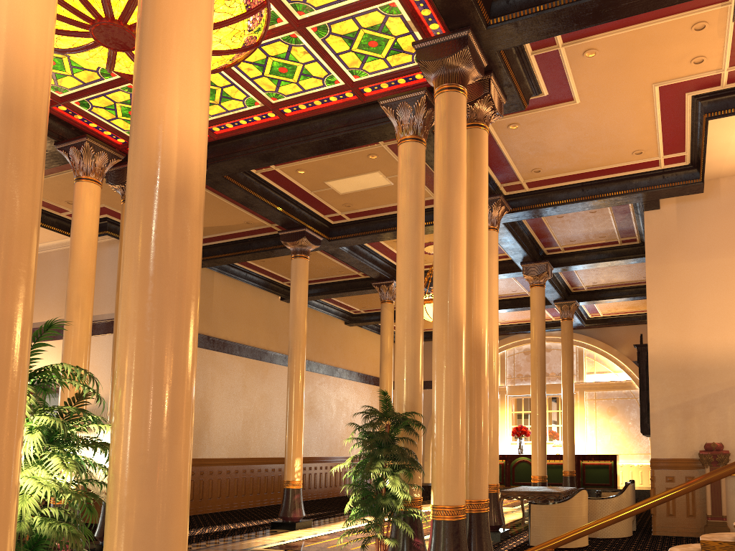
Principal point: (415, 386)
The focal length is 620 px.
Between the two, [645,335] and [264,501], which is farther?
[645,335]

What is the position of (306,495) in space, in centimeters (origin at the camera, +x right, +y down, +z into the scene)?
(-333, 334, 1918)

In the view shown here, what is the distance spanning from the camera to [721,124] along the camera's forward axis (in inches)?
367

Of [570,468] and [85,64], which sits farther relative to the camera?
[570,468]

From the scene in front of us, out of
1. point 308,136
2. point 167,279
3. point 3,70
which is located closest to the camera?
point 3,70

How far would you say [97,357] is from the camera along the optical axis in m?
13.5

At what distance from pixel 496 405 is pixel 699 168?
5.08 m

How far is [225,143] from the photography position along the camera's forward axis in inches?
373

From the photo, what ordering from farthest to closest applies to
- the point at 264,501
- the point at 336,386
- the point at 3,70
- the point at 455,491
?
the point at 336,386, the point at 264,501, the point at 455,491, the point at 3,70

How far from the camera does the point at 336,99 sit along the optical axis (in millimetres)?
8395

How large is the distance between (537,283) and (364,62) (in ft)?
26.4

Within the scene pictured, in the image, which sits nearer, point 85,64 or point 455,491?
point 455,491

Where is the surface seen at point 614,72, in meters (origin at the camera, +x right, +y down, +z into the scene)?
(2.43, -3.95, 7.86)

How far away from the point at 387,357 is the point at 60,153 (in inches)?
344

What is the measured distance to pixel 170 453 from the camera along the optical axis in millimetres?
2755

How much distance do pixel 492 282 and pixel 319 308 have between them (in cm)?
979

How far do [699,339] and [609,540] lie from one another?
12.7ft

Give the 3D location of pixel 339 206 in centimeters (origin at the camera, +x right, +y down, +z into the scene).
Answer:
(-155, -349, 1211)

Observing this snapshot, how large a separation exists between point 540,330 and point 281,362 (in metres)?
7.75

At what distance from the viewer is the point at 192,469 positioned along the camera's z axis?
14.8 meters

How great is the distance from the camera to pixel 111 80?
26.1ft

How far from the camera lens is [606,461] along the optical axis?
63.3 feet

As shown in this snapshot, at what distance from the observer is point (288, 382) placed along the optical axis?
40.2 ft
